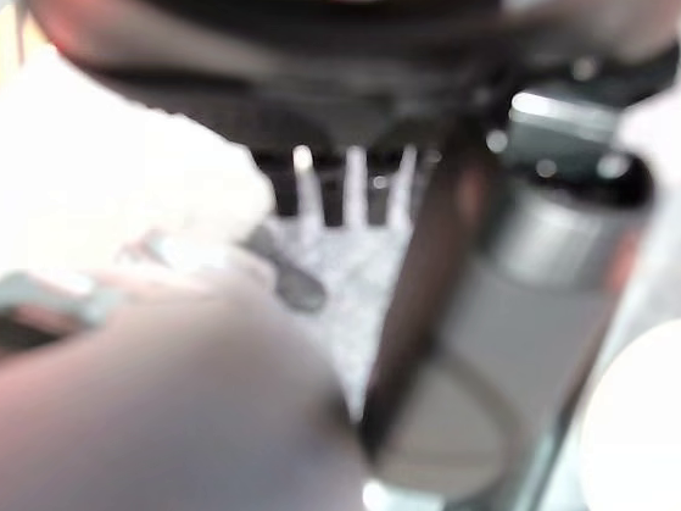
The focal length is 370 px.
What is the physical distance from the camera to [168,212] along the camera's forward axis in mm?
586

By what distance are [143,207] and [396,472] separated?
0.60 meters

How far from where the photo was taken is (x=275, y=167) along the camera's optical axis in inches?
5.03

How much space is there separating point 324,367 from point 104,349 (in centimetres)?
6.1

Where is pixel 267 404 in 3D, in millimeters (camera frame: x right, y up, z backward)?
(-18, -37, -91)

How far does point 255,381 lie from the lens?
96 mm

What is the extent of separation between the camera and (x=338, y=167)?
0.434 feet

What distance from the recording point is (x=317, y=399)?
0.10 m

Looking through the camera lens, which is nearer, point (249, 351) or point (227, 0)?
point (227, 0)

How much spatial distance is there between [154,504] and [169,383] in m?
0.03

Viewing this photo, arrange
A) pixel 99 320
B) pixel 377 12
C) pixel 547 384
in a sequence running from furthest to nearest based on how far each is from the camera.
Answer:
pixel 99 320 → pixel 547 384 → pixel 377 12

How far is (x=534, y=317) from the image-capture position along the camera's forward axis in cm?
5.2

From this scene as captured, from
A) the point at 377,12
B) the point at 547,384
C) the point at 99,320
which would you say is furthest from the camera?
the point at 99,320

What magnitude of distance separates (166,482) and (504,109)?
83 mm

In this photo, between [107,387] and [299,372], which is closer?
[107,387]

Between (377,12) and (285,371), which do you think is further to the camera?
(285,371)

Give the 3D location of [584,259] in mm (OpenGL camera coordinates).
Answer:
(31, -1, -46)

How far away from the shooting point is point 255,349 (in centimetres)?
10.6

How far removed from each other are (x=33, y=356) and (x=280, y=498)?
2.35 inches

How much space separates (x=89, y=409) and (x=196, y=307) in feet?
0.15

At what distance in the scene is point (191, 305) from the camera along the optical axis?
115 millimetres

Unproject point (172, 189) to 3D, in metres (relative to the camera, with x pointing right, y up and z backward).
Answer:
(-0.259, 0.101, -0.584)

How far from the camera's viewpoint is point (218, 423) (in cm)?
8.1
